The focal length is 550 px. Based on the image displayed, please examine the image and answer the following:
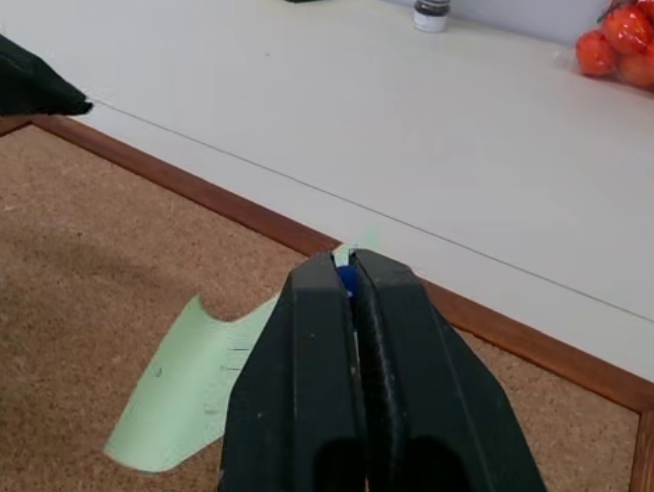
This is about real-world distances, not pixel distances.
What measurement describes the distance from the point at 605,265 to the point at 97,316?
258mm

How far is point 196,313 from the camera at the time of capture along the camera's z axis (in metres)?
0.230

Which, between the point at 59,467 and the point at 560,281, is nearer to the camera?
the point at 59,467

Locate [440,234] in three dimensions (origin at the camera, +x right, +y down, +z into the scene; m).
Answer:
(0.062, -0.006, 0.309)

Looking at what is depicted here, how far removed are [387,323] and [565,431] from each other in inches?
6.69

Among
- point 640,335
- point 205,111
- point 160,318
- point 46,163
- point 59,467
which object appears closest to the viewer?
point 59,467

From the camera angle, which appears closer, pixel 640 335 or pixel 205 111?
pixel 640 335

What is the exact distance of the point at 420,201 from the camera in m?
0.331

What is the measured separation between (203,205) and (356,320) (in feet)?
0.720

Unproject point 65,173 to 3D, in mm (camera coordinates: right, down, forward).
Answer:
(-146, -41, 297)

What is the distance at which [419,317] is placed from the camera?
0.076 meters

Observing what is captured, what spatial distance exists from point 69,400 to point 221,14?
1.511 feet

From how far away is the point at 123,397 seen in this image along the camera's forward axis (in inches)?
7.72

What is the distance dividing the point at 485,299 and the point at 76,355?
18.6cm

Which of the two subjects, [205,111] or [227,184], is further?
[205,111]

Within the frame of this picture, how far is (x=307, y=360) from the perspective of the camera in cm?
6.8

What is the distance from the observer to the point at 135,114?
373 millimetres

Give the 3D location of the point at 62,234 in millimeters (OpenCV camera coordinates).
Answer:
(-128, -5, 257)

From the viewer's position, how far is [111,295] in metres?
0.232

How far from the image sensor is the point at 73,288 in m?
0.232

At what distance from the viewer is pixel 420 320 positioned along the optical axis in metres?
0.075

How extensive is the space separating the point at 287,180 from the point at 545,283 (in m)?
0.153

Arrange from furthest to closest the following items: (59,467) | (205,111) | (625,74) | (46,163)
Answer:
(625,74)
(205,111)
(46,163)
(59,467)
